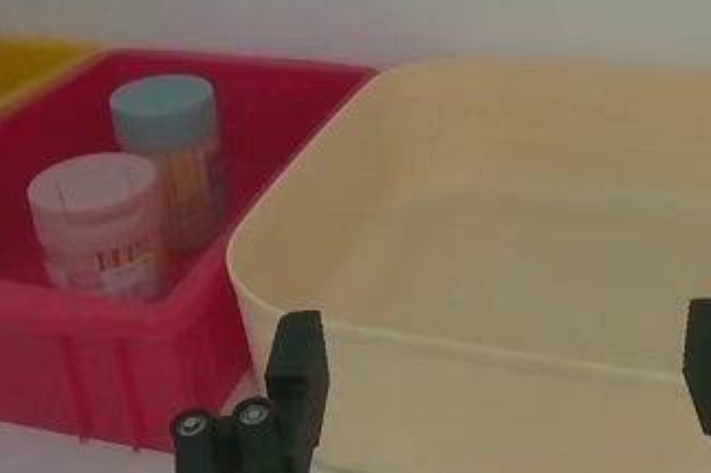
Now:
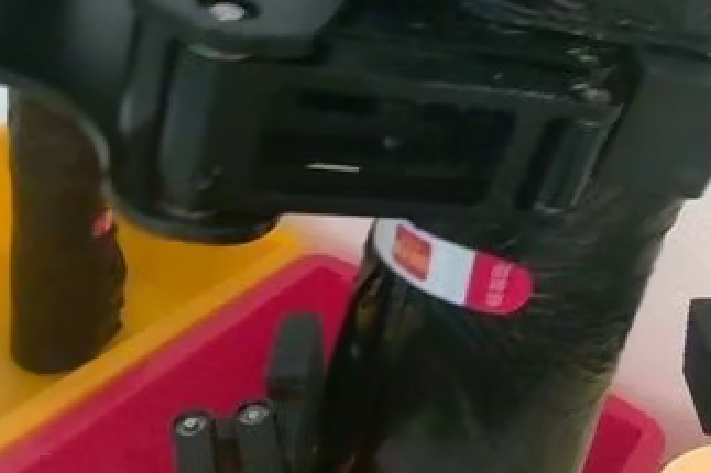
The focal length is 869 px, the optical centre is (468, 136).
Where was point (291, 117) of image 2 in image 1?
moved
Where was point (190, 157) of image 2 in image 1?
moved
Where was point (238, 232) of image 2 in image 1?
moved
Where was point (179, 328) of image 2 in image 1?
[9, 100]
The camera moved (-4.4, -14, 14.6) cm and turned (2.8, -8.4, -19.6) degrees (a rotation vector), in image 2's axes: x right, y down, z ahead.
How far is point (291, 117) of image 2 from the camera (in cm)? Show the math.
In image 1: it moved, so can't triangulate
Depth: about 11.4 cm
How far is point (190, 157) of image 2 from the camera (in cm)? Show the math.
In image 1: it moved, so can't triangulate
Depth: about 10.3 cm
